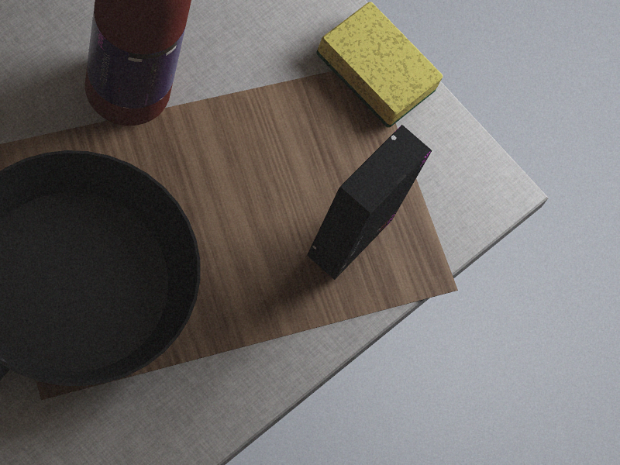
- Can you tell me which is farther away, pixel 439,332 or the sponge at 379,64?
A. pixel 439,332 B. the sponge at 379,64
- A
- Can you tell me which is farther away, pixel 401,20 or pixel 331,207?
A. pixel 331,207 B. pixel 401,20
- B
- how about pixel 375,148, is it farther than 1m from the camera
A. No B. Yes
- B
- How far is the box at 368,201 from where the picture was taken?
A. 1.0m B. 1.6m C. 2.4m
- B
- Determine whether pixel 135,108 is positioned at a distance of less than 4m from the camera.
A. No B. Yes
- B
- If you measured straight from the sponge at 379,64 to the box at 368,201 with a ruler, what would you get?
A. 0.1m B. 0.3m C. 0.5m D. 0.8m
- B
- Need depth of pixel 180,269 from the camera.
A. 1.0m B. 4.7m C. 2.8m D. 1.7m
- D
